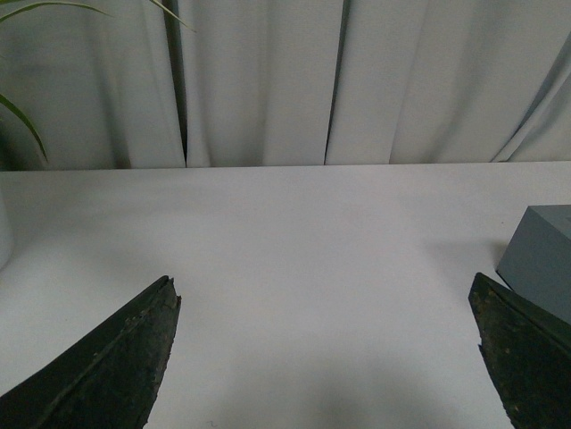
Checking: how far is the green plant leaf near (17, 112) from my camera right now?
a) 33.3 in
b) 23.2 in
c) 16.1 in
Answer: c
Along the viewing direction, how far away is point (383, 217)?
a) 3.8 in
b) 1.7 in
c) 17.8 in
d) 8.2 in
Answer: c
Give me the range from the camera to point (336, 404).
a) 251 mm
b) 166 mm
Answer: a
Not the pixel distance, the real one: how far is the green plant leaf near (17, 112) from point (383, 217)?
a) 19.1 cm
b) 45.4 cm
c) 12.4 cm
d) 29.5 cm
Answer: b
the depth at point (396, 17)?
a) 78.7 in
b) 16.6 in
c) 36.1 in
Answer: b
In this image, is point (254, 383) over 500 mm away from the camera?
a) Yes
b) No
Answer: b
